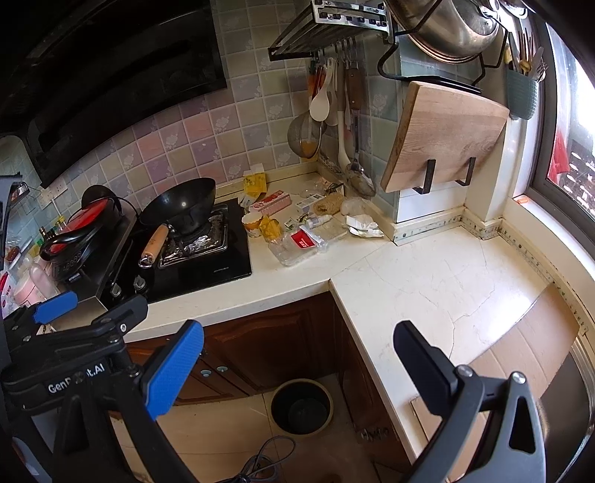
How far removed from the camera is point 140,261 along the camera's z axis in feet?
1.114

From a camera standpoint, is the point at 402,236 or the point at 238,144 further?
the point at 238,144

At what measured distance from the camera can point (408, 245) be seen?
495 mm

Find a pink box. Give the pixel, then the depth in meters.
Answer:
(270, 201), 0.668 meters

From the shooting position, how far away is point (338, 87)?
43.0cm

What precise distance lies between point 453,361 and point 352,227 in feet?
1.214

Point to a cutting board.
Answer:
(444, 135)

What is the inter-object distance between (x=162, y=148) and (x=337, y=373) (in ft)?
3.760

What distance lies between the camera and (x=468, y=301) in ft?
1.156

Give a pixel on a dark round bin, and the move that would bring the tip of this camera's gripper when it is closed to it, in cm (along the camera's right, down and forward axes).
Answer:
(302, 405), offset (2.1, 66.2, 74.9)

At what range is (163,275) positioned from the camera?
20.88 inches

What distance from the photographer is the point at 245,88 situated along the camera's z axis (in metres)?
0.626

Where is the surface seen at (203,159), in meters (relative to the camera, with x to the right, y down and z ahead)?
(-0.354, -0.358, 0.751)

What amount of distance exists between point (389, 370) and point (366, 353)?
5.0 cm

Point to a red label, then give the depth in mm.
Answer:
(302, 240), 530 mm

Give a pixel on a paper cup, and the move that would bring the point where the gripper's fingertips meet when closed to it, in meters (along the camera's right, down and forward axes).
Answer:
(252, 225), offset (-0.117, -0.112, 0.447)

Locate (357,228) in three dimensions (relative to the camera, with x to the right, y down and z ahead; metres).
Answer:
(0.142, -0.061, 0.526)

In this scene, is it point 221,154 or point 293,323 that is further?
point 221,154

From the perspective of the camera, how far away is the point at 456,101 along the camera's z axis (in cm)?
22.7

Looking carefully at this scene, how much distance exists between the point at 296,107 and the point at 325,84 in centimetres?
29.3

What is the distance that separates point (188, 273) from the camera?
1.719 ft

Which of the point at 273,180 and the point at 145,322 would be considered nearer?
the point at 145,322
